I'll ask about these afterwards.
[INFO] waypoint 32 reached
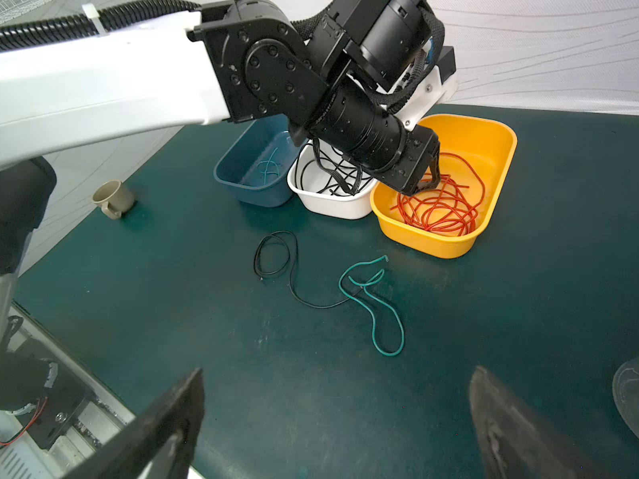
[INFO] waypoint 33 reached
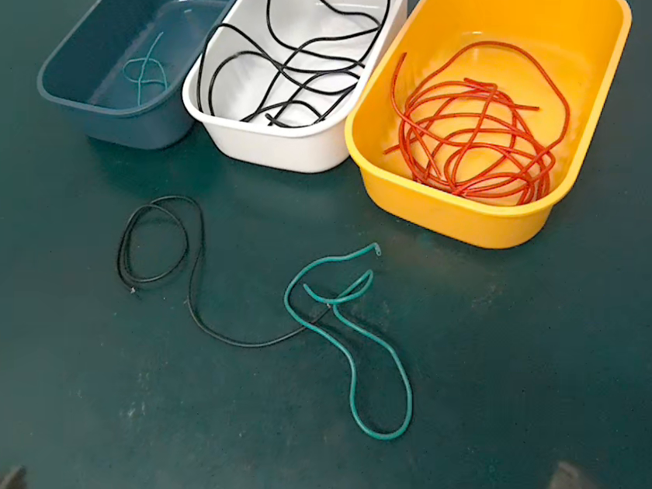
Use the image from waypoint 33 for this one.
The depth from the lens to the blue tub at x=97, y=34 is 54.4 centimeters.
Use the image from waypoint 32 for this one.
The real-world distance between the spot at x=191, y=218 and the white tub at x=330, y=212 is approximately 30.9 centimeters.
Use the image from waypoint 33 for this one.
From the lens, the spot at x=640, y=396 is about 34.0 centimeters away.
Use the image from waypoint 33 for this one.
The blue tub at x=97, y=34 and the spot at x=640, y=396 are 57.2 centimeters apart.
